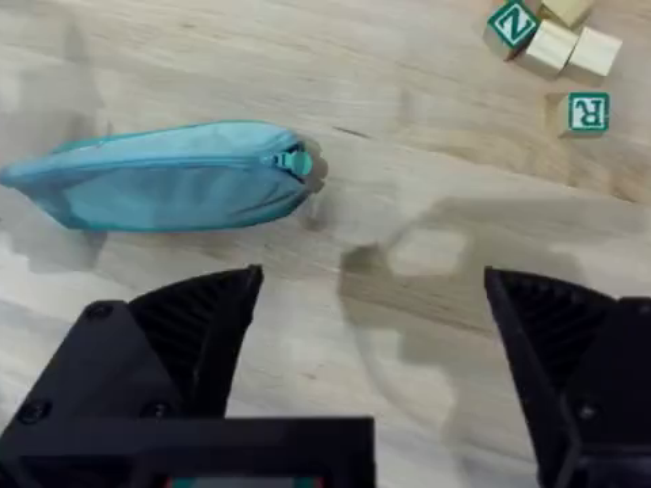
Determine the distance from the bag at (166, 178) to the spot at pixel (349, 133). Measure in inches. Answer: 6.0
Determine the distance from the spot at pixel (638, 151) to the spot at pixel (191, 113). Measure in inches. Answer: 14.8
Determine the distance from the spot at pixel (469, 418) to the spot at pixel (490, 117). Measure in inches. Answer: 9.8
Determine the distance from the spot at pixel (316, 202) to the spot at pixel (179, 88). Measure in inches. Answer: 6.3
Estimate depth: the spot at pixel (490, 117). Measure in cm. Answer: 39.7
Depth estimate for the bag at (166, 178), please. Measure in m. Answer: 0.370
